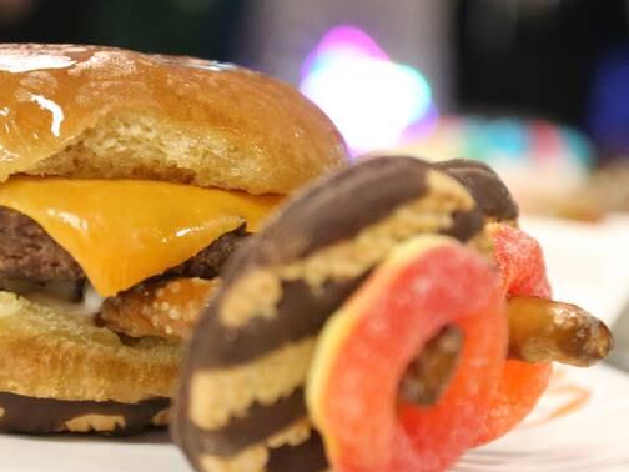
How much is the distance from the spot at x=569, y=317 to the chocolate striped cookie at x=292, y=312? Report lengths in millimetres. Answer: 49 mm
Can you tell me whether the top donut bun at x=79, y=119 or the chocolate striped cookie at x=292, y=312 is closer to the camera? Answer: The chocolate striped cookie
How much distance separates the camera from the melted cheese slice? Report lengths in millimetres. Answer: 293 mm
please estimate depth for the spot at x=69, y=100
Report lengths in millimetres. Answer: 299 mm
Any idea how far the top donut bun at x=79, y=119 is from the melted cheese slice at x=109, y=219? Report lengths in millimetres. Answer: 19 mm
